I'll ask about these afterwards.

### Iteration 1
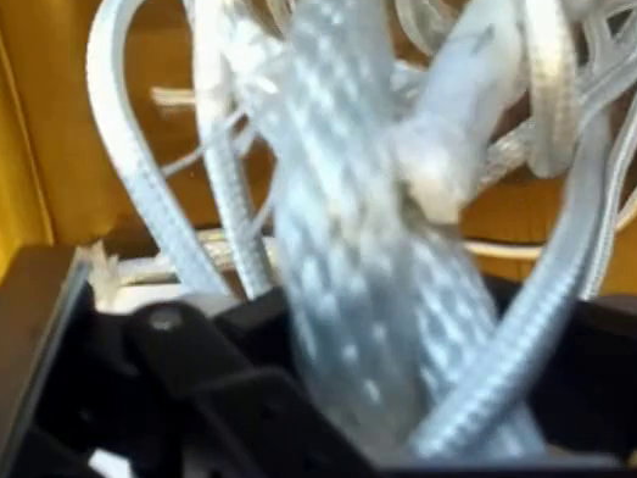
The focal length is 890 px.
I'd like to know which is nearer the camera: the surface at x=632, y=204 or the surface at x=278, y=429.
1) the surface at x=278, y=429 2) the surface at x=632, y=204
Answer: 1
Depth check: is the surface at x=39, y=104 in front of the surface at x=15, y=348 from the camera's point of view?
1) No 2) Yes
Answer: 1
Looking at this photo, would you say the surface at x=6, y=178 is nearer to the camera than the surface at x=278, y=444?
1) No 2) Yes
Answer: 1

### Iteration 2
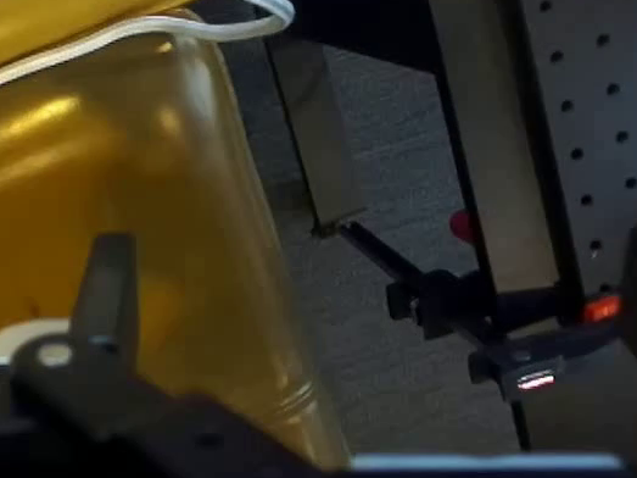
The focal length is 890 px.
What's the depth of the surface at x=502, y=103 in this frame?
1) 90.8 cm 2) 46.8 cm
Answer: 2
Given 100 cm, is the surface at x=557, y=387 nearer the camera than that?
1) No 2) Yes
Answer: 2
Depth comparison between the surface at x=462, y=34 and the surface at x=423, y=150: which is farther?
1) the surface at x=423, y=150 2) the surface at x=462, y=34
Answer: 1

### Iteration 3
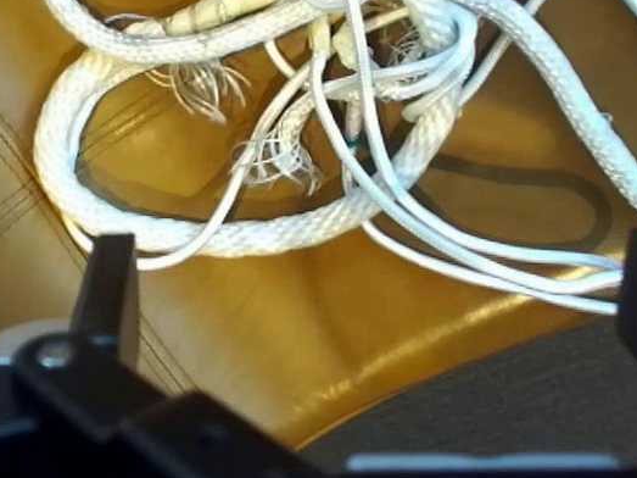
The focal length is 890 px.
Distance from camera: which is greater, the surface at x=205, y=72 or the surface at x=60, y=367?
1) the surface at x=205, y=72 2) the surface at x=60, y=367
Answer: 1
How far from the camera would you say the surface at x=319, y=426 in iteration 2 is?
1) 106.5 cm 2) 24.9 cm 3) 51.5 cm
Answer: 3
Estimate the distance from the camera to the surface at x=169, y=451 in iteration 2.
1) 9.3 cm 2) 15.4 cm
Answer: 1
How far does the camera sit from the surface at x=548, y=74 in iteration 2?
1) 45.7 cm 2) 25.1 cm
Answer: 1
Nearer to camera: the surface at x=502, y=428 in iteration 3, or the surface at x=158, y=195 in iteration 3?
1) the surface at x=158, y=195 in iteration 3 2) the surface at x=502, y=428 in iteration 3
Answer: 1
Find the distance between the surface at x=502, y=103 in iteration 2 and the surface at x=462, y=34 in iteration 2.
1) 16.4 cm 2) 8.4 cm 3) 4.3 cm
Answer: 3
